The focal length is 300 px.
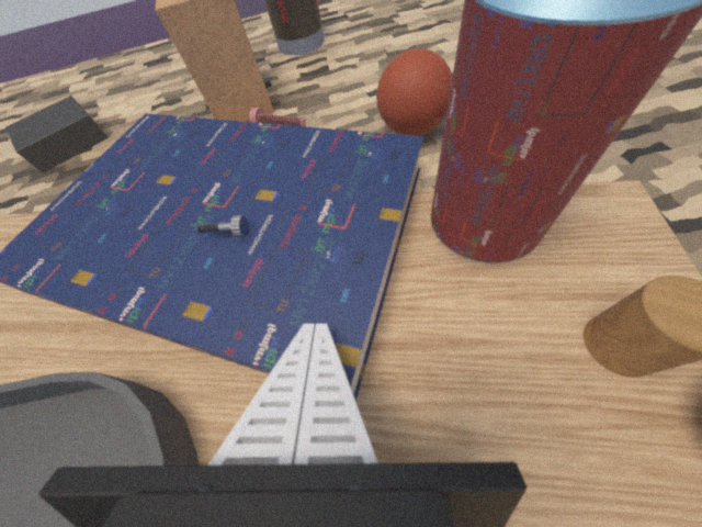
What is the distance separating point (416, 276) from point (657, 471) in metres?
0.125

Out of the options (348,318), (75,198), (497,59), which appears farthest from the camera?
(75,198)

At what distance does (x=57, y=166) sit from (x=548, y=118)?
0.396 metres

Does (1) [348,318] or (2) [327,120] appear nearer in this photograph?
(1) [348,318]

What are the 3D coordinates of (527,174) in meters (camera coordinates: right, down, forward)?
(0.067, -0.034, 0.113)

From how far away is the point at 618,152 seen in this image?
20.5 cm

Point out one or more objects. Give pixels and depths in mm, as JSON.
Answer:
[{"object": "book", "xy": [224, 279], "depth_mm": 156}, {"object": "cylinder", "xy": [649, 328], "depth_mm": 108}, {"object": "box", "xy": [216, 55], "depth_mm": 234}, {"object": "can", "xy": [541, 110], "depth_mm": 93}, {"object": "bolt", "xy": [236, 226], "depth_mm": 161}, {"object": "ball", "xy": [414, 92], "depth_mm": 197}]

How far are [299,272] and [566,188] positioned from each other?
0.407ft

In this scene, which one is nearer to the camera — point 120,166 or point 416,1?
point 120,166

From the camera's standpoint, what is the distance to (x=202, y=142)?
0.225 m

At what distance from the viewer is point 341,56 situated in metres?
0.327

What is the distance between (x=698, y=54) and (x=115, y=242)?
474 mm

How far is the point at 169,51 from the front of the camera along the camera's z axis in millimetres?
395

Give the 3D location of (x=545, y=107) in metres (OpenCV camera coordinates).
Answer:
(0.061, -0.049, 0.092)

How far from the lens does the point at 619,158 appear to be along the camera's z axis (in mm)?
202

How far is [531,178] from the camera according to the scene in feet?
0.375

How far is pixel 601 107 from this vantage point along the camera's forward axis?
3.54 inches

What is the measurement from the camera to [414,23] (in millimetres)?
347
